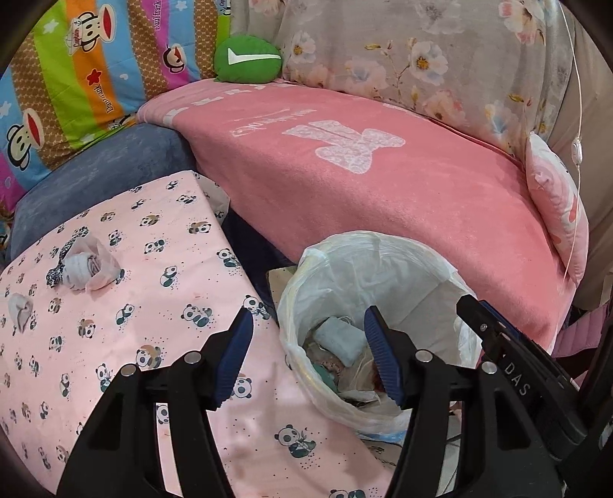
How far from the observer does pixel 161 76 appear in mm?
674

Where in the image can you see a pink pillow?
(559, 214)

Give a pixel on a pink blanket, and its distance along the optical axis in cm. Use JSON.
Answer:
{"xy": [383, 183], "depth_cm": 37.3}

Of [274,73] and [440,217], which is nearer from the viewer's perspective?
[440,217]

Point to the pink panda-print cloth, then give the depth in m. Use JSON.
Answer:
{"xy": [115, 344], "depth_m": 0.188}

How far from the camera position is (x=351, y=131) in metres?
0.52

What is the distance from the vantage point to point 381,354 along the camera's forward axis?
92 millimetres

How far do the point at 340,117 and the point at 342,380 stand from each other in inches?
25.18

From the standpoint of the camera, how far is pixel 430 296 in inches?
12.66

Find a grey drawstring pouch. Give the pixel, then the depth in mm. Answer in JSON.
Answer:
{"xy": [338, 339], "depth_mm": 409}

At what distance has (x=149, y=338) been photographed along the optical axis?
0.673 feet

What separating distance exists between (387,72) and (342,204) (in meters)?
0.75

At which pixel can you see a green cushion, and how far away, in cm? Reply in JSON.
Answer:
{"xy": [247, 59], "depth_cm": 85.2}

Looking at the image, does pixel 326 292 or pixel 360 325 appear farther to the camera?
pixel 360 325

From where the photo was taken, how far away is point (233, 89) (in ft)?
2.56

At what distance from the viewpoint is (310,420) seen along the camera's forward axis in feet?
0.57

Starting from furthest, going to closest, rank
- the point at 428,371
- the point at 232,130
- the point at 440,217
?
the point at 232,130
the point at 440,217
the point at 428,371

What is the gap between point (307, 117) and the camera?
56.7cm

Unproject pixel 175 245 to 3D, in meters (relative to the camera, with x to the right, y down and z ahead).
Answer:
(-0.186, -0.005, 0.296)

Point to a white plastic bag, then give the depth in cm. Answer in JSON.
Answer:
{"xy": [367, 260], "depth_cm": 34.6}

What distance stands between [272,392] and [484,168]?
0.70 m

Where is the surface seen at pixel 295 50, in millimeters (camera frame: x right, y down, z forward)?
(-57, -933, 820)

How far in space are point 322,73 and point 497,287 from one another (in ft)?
3.56
